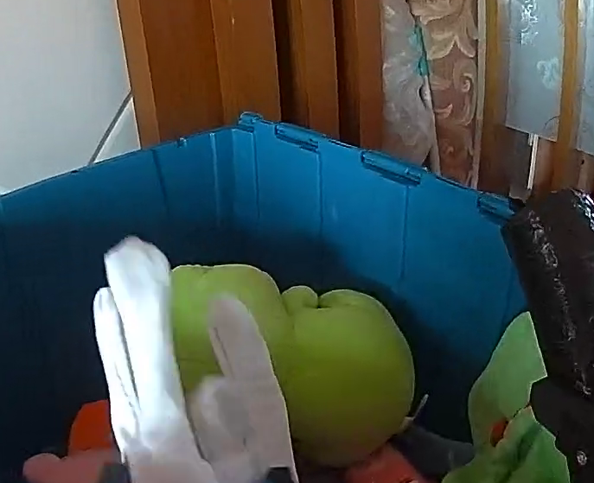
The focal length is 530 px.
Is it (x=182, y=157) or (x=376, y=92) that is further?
(x=376, y=92)

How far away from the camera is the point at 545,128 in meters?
1.23

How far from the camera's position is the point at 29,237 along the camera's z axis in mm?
444

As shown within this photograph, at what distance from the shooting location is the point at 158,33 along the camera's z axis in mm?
656

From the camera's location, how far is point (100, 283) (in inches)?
19.65

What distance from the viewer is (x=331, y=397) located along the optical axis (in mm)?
336

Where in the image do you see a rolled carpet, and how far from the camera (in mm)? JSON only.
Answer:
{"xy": [428, 3], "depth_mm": 998}

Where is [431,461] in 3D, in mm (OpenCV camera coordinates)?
(113, 169, 390)

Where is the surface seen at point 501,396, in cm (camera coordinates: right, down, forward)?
(13.9, 9.4, 32.2)

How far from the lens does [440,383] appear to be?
41.8 cm

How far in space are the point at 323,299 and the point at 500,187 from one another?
115.8 centimetres

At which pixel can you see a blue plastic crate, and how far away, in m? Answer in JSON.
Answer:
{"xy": [39, 245], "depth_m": 0.452}

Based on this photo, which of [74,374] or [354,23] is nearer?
[74,374]

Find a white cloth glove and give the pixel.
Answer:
(194, 444)

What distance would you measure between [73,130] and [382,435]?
601 mm

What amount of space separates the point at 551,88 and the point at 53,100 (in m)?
1.11

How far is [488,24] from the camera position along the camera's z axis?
1170 mm

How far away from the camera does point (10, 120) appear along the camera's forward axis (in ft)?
2.08

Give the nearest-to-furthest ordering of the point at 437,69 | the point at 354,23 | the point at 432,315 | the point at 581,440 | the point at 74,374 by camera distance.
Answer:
the point at 581,440
the point at 432,315
the point at 74,374
the point at 354,23
the point at 437,69

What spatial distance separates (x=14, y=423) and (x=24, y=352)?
0.08 meters
